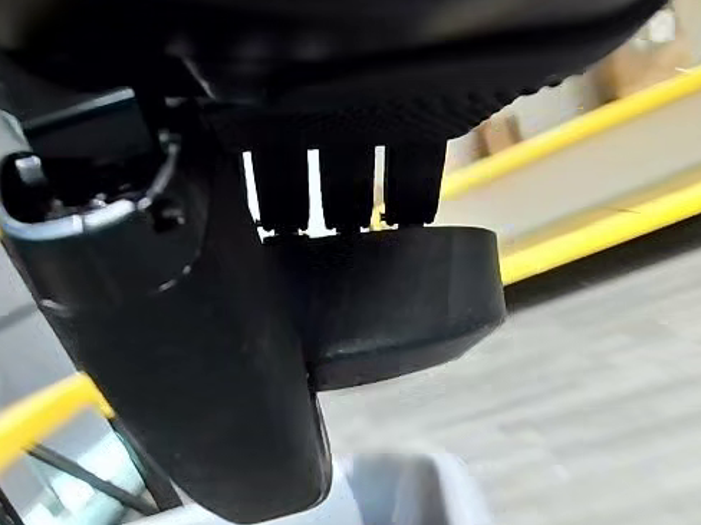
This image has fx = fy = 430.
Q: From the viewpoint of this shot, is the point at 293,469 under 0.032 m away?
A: no
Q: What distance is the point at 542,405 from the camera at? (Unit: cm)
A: 85.2
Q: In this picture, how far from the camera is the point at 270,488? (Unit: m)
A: 0.077
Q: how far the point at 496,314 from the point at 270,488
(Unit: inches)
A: 2.2
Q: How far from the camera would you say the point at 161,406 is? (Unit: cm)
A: 6.2
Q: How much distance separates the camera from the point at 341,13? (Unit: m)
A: 0.048
